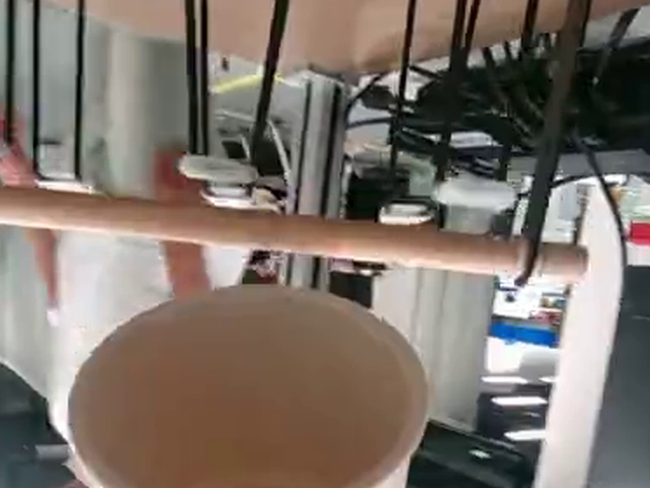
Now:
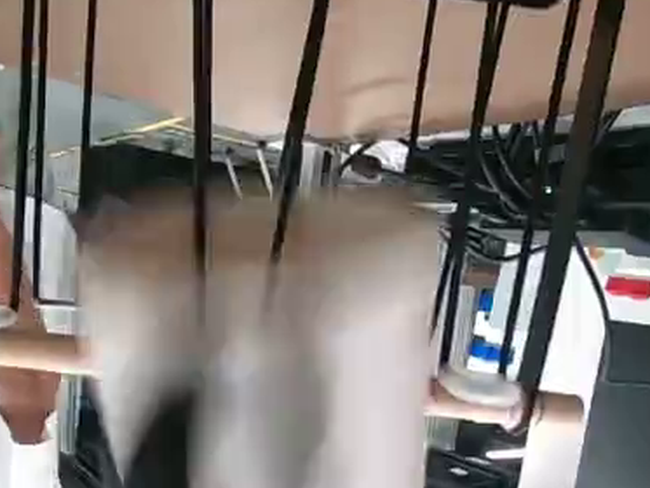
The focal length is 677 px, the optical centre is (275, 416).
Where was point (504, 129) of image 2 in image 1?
[515, 47]
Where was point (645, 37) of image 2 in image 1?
out of view
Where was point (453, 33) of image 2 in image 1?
out of view
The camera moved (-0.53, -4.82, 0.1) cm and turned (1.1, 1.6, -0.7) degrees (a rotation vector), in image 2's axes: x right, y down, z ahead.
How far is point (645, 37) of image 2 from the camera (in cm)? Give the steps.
Same point in image 1: out of view, so can't triangulate
Estimated depth ≈ 31.7 cm
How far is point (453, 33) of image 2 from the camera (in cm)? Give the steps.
Same point in image 1: out of view, so can't triangulate
Estimated depth ≈ 34.2 cm
